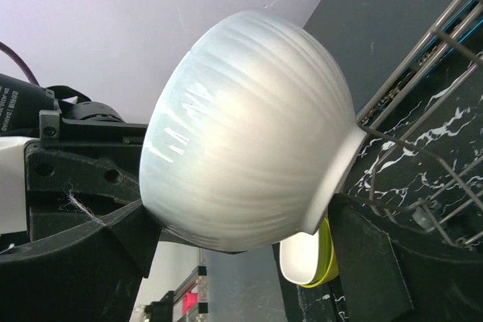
the dish rack at (x=461, y=206) horizontal side vs hand: Right
the dish rack at (x=461, y=206) depth value: 310 mm
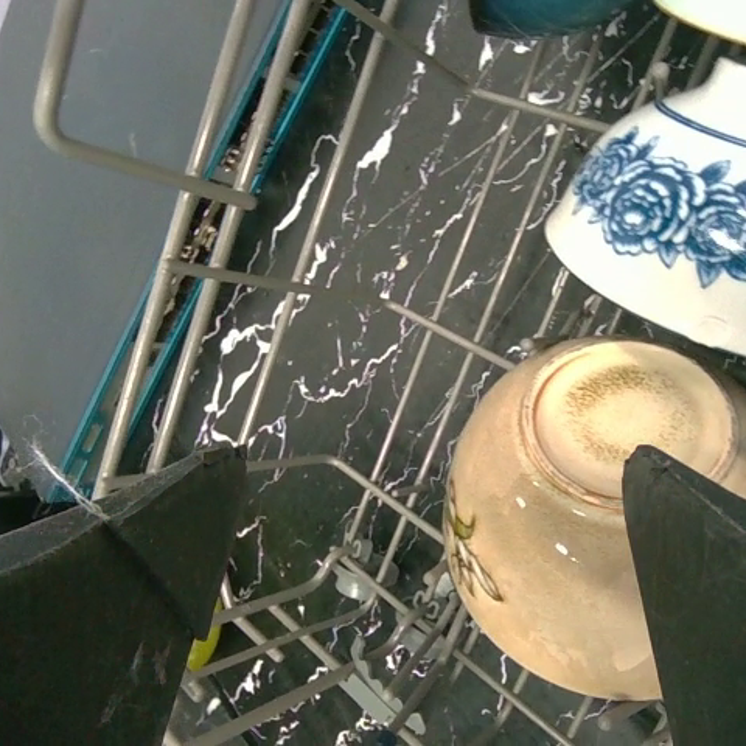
the tan bowl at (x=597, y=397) horizontal side vs hand: Right
the dish rack at (x=432, y=644) depth value: 362 mm
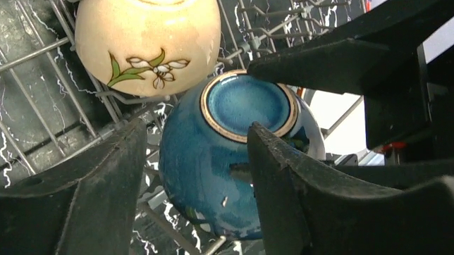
the blue bowl at (x=233, y=100) horizontal side vs hand: Right
the tan bowl at (x=149, y=20) depth value: 185 mm
